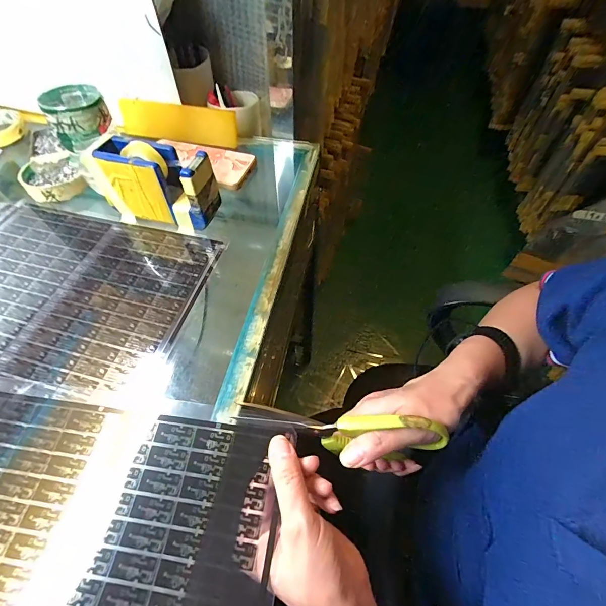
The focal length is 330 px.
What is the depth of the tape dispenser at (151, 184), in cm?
38.6
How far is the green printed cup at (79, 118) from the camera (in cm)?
38.2
